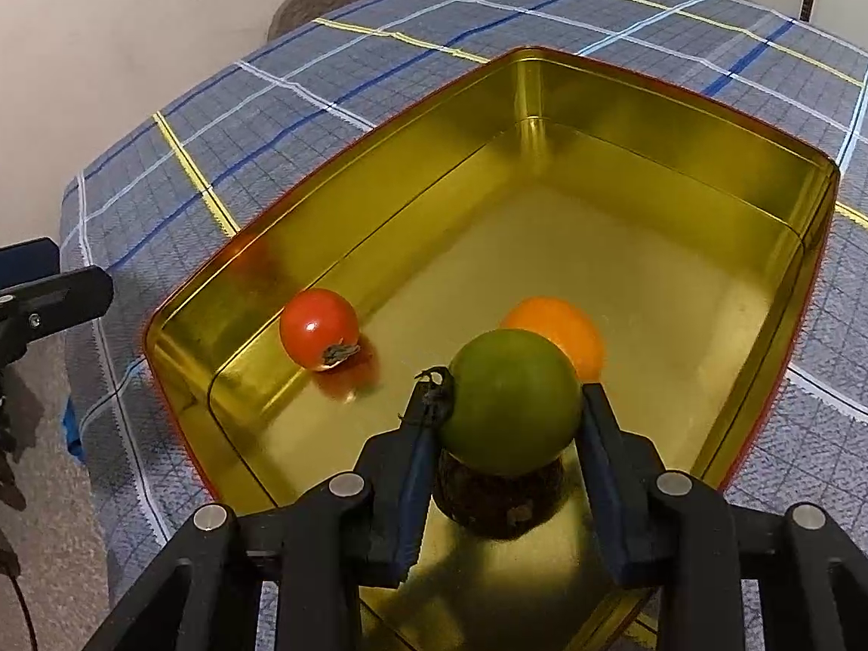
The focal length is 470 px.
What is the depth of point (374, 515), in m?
0.071
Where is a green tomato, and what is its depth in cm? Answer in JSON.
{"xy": [515, 417], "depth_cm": 9.6}
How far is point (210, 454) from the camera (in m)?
0.118
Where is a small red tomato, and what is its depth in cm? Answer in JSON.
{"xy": [318, 325], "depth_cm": 15.6}
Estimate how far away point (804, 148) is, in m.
0.164
